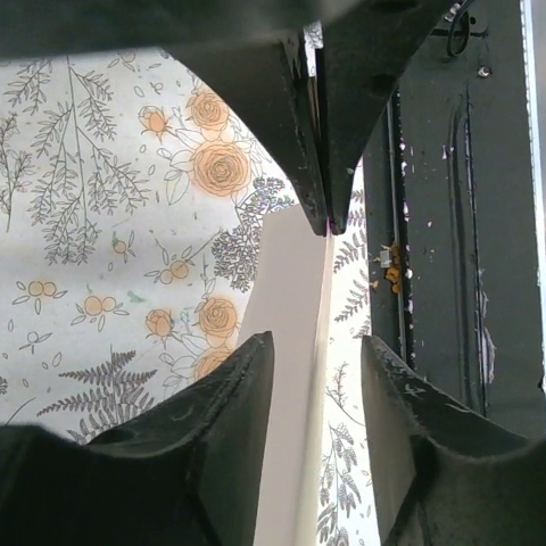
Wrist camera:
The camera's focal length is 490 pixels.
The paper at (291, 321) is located 55 mm from the end effector's fingertips.
